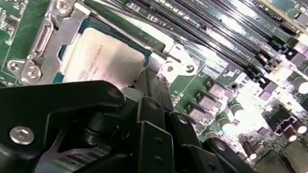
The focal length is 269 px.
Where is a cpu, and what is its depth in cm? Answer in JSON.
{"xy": [101, 59], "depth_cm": 15.8}
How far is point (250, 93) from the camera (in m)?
0.176
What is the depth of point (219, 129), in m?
0.191
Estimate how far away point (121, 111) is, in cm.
11.5
